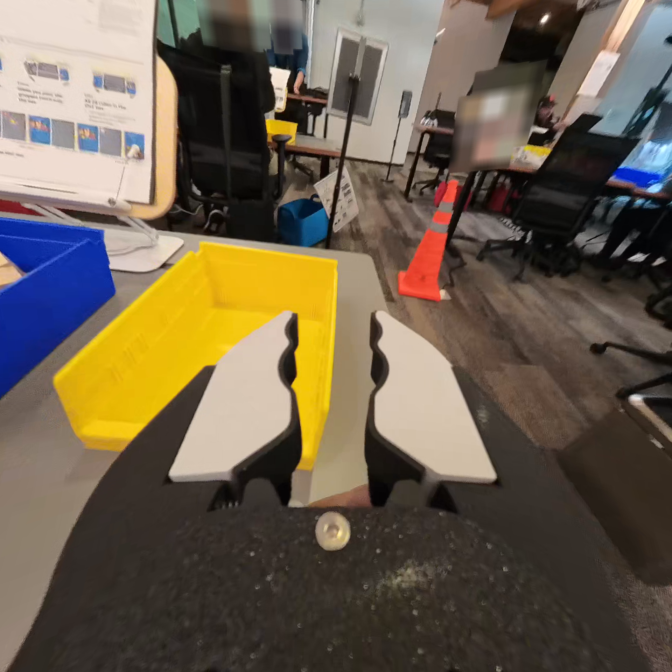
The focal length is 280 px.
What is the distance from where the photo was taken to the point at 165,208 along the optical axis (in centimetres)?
45.0

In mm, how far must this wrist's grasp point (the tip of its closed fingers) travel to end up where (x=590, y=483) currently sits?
1349

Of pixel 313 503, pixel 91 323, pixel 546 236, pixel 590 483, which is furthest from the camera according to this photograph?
pixel 546 236

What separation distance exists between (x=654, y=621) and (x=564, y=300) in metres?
2.033

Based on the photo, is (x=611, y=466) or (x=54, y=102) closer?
(x=54, y=102)

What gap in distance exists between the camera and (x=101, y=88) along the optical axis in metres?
0.413

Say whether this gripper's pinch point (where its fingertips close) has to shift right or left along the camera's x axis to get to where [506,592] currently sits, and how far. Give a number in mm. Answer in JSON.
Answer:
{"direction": "right", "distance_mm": 27}

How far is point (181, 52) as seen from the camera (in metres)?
1.206

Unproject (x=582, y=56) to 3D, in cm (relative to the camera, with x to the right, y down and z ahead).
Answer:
(400.3, -454.4, 458.4)

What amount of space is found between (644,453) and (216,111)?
214.7cm

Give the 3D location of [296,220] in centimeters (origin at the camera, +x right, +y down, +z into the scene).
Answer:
(-29.0, -85.8, 209.2)

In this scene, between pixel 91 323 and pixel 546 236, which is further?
pixel 546 236

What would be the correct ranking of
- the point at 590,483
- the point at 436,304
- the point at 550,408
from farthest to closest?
the point at 436,304
the point at 550,408
the point at 590,483

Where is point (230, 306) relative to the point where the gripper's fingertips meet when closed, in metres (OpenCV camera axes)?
(-0.177, -0.040, 0.331)

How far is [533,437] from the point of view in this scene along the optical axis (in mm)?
1197

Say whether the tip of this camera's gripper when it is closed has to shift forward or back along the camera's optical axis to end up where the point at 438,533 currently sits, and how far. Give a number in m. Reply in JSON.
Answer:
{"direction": "back", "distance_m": 0.094}

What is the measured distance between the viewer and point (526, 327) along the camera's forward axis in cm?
186.2

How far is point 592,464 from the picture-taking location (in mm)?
992

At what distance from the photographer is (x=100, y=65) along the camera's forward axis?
1.339 ft

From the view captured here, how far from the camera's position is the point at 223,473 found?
62mm

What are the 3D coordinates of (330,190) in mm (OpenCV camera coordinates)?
(-40, -1133, 2197)

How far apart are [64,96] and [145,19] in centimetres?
16.2

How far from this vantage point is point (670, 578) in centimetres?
79.4

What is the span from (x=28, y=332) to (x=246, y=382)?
40.2 centimetres

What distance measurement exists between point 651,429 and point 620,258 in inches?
111.94

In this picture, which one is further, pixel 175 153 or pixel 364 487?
pixel 175 153

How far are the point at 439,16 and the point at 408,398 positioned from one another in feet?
24.531
